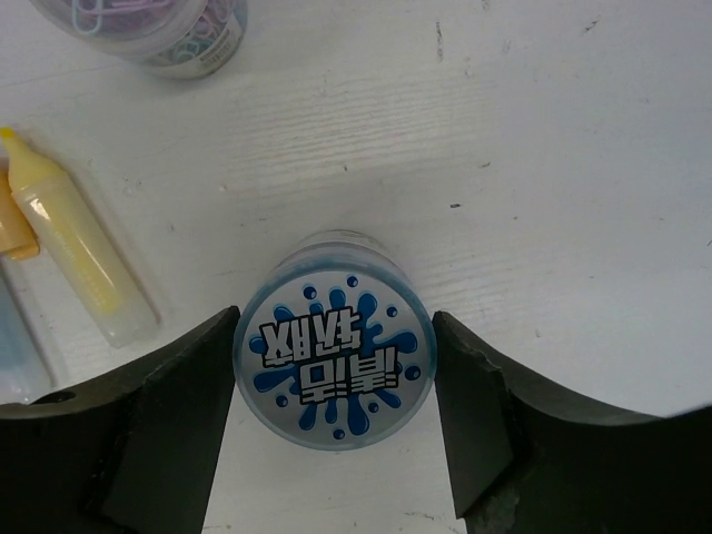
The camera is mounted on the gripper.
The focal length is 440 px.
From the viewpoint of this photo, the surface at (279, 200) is 19.4 centimetres away.
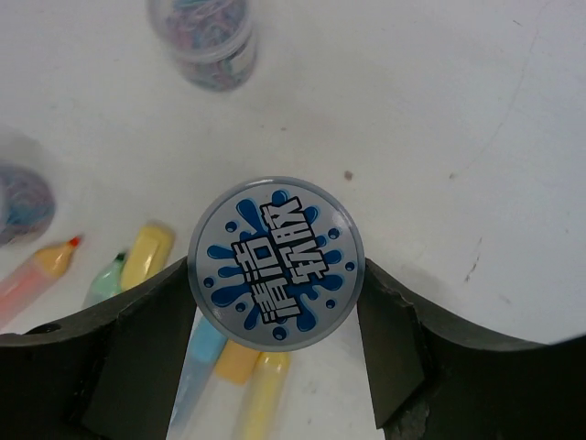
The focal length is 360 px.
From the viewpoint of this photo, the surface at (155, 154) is 24.8 centimetres away.
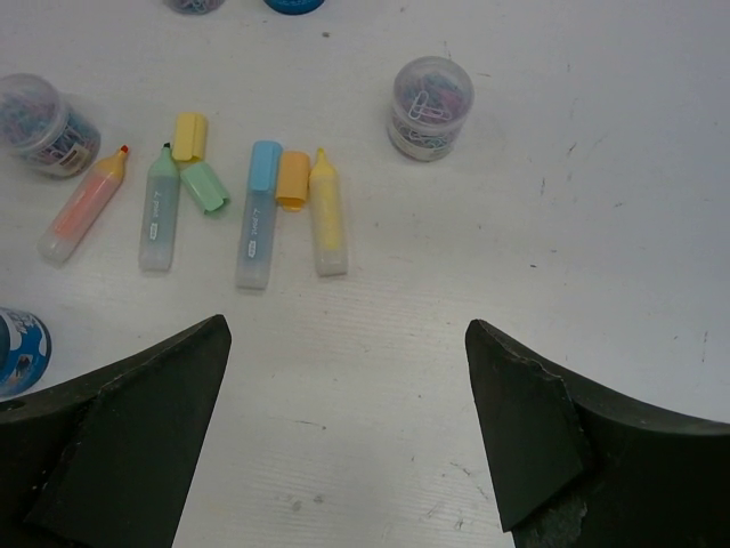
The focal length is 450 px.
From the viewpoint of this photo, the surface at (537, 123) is 37.7 centimetres away.
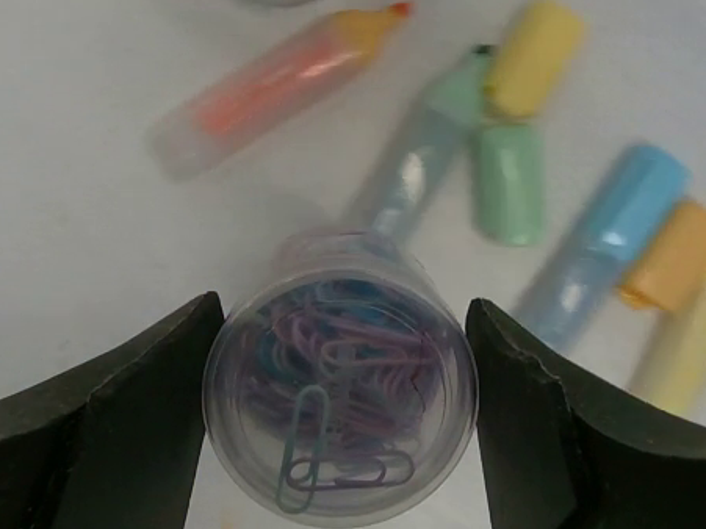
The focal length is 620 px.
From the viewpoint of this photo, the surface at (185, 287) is 23.6 centimetres away.
